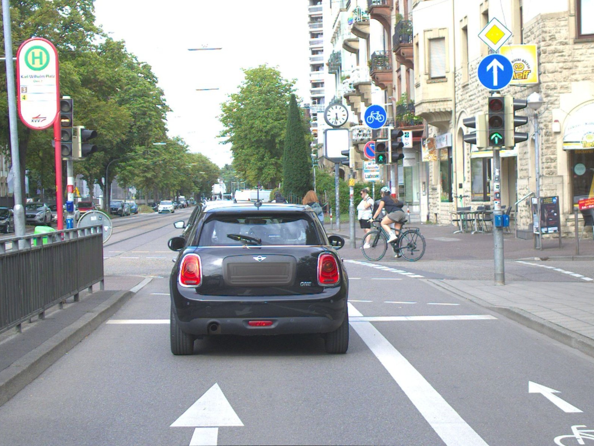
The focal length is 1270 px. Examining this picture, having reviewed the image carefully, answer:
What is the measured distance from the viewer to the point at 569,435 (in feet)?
26.6

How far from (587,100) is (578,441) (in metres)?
26.2

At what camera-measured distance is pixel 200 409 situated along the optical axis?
29.2ft

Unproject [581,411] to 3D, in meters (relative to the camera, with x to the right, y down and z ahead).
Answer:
(2.00, 1.31, 8.95)

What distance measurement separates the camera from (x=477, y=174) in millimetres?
45147

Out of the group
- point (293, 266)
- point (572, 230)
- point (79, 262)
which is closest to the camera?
point (293, 266)

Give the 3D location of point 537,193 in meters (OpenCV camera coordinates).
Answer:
(6.71, -0.83, 35.59)

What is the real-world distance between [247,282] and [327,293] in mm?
733

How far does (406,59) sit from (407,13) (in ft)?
28.8

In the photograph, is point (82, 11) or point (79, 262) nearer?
point (79, 262)

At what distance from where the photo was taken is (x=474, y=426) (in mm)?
8314

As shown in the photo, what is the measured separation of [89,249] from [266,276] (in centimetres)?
652

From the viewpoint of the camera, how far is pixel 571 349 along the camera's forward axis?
1239cm

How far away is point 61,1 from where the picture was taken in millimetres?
74338

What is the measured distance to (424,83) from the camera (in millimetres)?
59679

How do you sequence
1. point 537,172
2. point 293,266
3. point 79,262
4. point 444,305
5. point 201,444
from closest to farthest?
1. point 201,444
2. point 293,266
3. point 79,262
4. point 444,305
5. point 537,172

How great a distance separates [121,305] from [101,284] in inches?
80.1

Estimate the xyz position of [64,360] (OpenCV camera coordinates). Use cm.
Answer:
(-212, 124, 1154)

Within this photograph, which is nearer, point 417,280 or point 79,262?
point 79,262

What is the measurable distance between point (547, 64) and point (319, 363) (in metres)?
23.6

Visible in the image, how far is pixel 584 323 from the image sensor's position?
1383cm

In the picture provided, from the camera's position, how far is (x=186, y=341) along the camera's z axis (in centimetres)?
1154

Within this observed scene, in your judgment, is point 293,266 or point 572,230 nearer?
point 293,266
